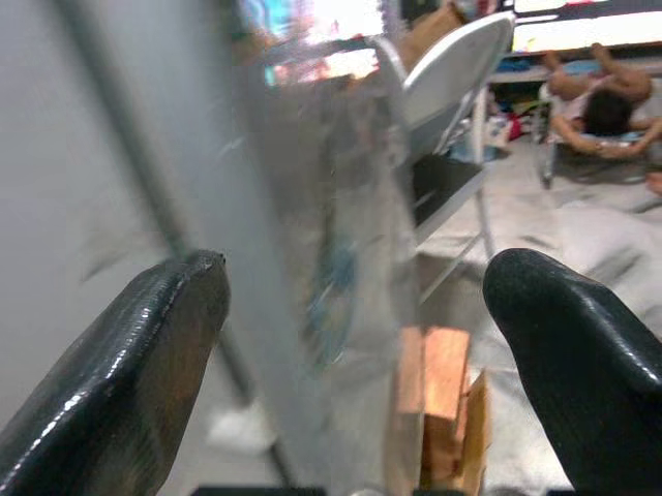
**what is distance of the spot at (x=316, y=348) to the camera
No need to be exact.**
8 in

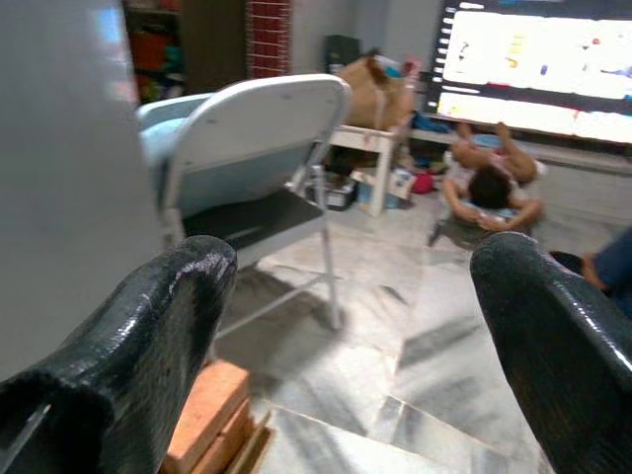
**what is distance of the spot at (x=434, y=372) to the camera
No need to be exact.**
42 in

